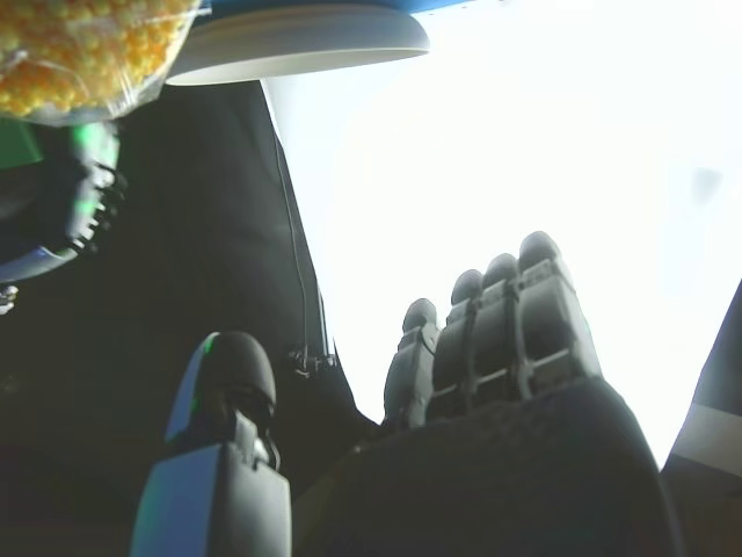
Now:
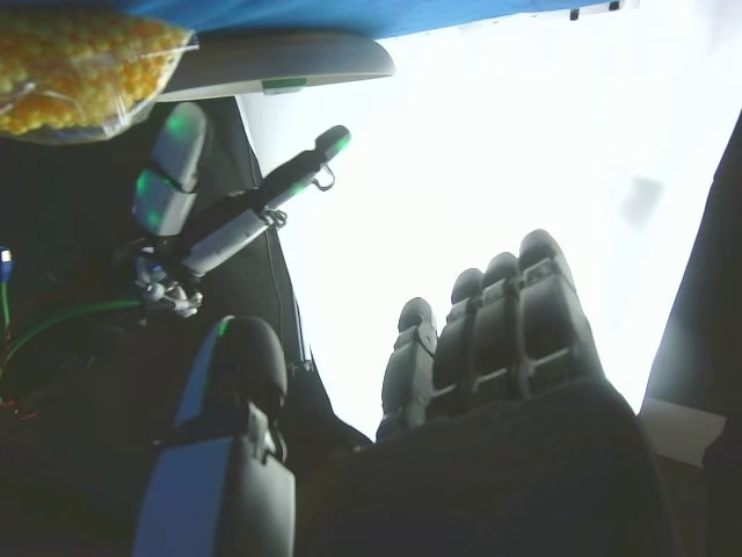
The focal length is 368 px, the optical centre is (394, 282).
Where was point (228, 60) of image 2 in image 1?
[248, 35]
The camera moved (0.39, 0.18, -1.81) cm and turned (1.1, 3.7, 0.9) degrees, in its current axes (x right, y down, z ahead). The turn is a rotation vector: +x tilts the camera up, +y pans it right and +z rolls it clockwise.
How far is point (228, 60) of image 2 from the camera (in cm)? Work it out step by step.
In image 1: (248, 35)
Lens distortion: too large to triangulate
Depth: about 17.7 cm
